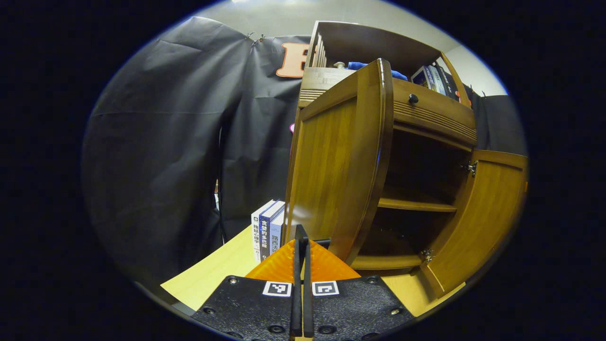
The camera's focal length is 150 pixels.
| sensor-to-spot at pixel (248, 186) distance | 65.2 cm |
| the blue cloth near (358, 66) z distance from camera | 27.8 cm |
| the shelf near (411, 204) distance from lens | 30.2 cm |
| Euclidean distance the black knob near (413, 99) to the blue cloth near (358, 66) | 17.0 cm |
